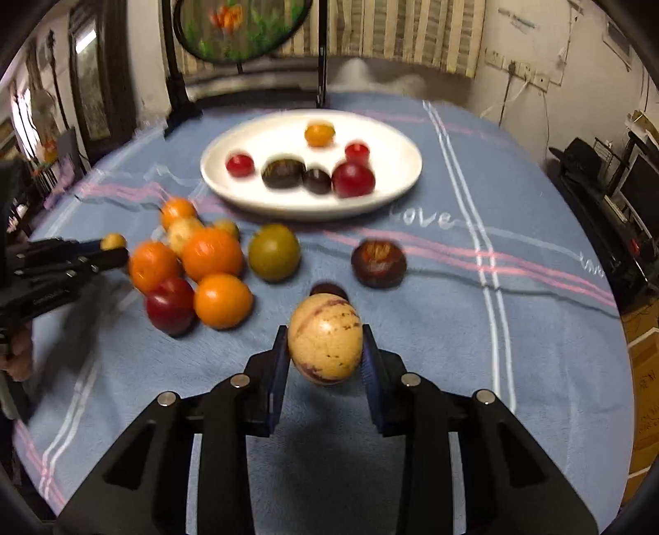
Would a person carrying the green-brown round fruit at x=274, y=252 over to the cloth at x=534, y=329 have to move it toward the right or the left side of the photo?

right

What horizontal direction, left or right, takes the plate at x=391, y=139 to the cloth at x=534, y=329 in this picture?

right

Relative to the cloth at x=534, y=329, is the dark mangosteen on the left or the right in the image?

left

does moving the plate at x=391, y=139 to the cloth at x=534, y=329 mean bringing it closer to the camera or farther from the camera?

closer

Is the green-brown round fruit at x=274, y=252 narrow enough to grasp if the fingers open to 3.6 inches? True or false?

true

Would you say the dark mangosteen is wider than 3 inches? True or false?

false

